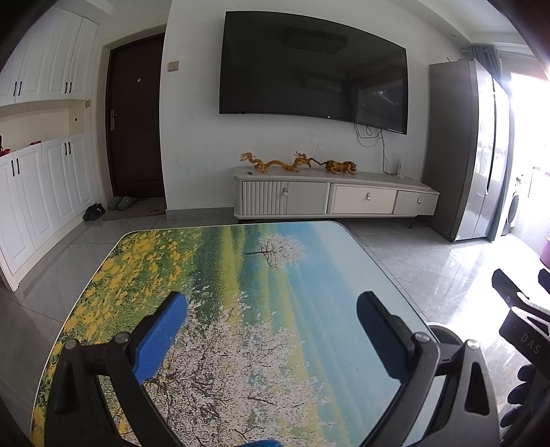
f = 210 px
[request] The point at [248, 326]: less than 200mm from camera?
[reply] No.
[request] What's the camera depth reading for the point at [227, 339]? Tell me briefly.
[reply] It's roughly 240mm from the lens.
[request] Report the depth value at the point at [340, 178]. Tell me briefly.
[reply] Looks like 1375mm.
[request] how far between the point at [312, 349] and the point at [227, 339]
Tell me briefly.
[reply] Around 107mm.
